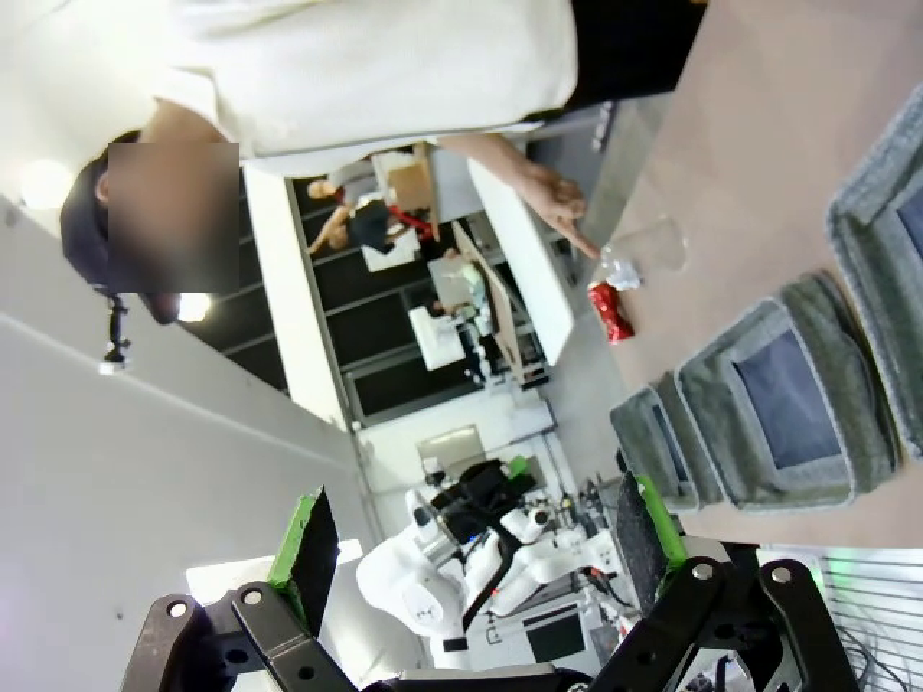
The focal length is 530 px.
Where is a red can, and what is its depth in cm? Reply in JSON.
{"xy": [607, 310], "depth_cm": 99.1}
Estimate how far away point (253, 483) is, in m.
3.08
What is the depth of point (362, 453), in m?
5.52
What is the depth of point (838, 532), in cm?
49.9
